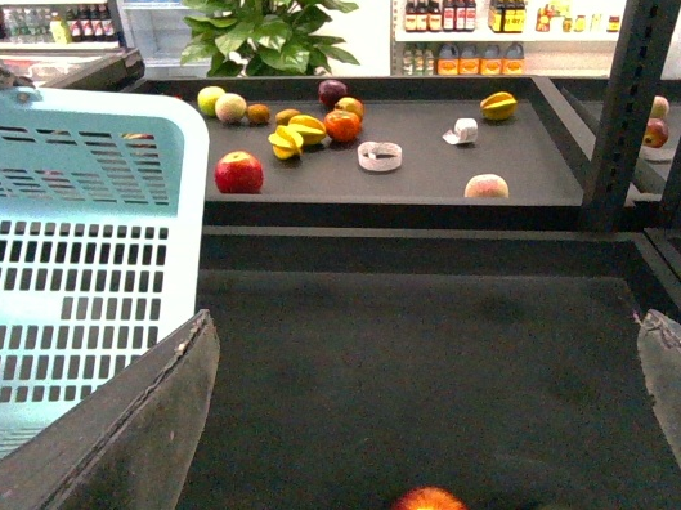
TCP approach offset of the basket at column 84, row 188: 321 mm.
the basket horizontal offset from tool tip: Left by 266 mm.
